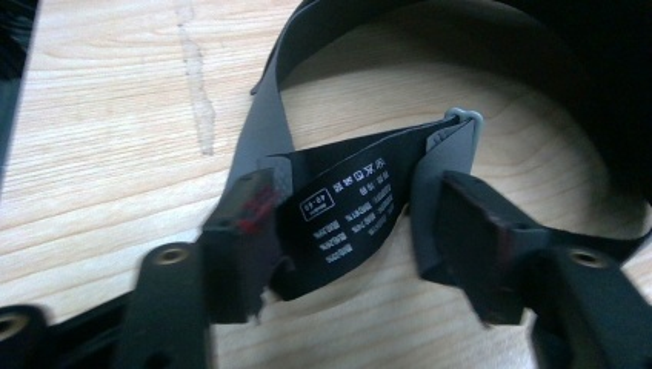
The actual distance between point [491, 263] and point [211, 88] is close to six inches.
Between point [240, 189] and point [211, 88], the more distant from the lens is point [211, 88].
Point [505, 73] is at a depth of six inches.
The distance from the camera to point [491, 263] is three inches.
